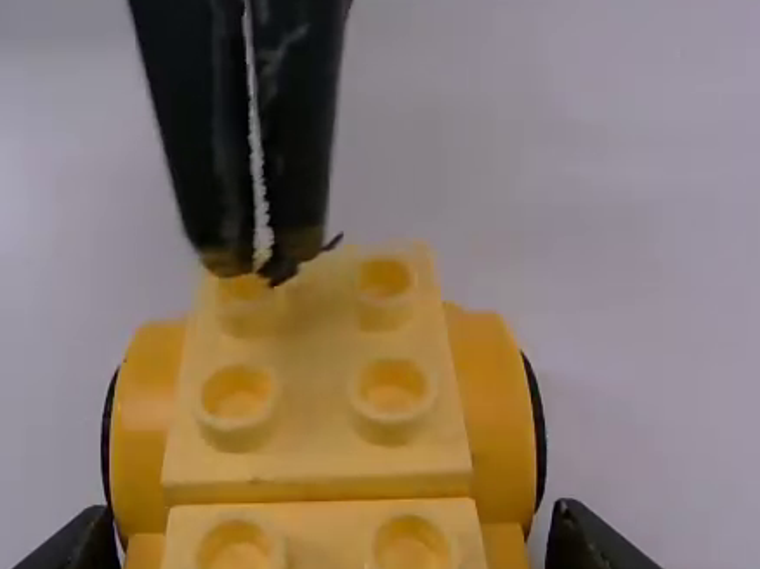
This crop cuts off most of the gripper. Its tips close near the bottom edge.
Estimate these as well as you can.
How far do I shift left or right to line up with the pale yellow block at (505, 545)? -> 2.0 cm to the right, roughly.
